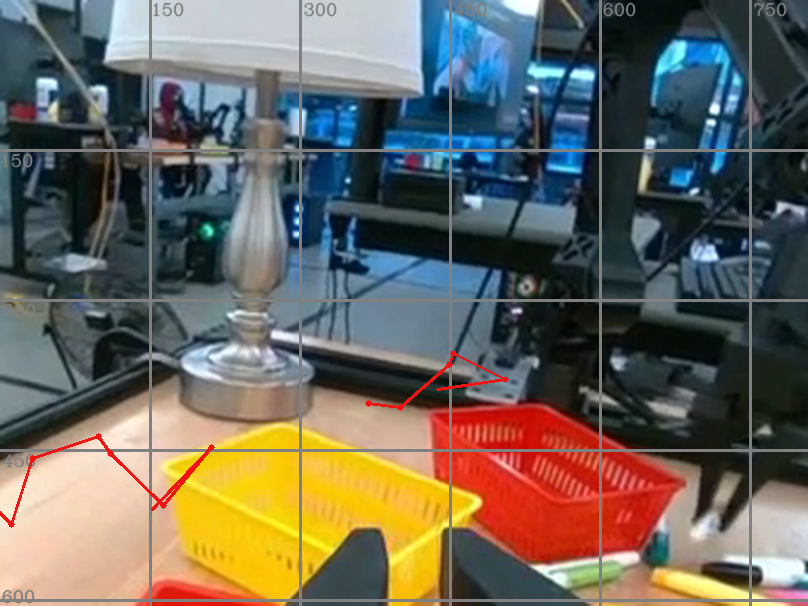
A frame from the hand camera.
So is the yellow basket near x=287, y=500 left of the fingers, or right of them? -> Left
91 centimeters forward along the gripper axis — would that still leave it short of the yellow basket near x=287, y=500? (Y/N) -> N
